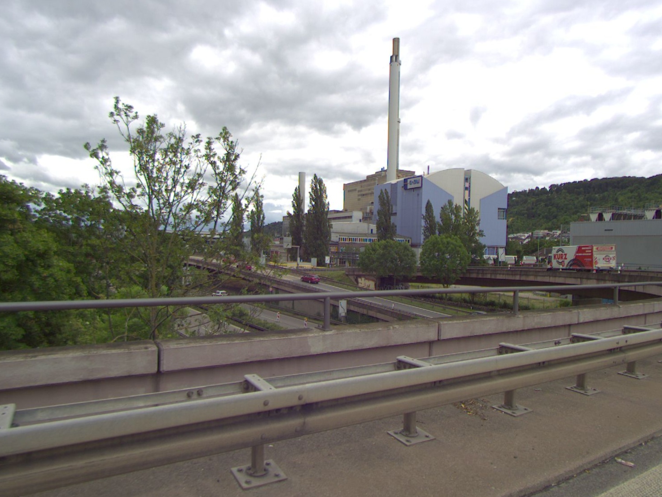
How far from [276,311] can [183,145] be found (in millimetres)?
51599

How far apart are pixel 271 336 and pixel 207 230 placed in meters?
37.2

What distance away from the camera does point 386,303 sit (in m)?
53.7

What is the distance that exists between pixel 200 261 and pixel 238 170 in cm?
237

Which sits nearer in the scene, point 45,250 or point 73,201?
point 45,250

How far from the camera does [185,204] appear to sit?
512 inches

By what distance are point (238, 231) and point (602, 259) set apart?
47923mm

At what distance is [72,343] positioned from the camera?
18851 mm

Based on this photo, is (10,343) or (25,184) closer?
(10,343)

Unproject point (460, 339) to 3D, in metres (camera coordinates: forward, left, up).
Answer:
(5.42, -1.57, -1.06)

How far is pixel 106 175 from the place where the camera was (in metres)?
10.2

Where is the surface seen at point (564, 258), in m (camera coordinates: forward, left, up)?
(52.85, -27.47, -1.09)

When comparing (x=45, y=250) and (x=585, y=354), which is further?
(x=45, y=250)

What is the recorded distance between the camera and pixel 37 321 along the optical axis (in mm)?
18834

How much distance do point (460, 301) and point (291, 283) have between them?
28.9 meters

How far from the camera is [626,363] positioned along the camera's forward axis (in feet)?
19.1

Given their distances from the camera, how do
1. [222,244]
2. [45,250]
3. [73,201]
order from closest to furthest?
[222,244] < [45,250] < [73,201]

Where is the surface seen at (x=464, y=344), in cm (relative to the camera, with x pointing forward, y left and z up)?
(543, -163, -113)

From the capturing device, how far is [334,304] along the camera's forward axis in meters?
60.5

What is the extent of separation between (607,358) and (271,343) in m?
42.4

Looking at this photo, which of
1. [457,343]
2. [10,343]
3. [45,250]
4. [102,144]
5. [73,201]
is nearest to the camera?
[457,343]

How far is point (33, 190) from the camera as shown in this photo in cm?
1940

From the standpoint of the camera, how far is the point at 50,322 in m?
20.9
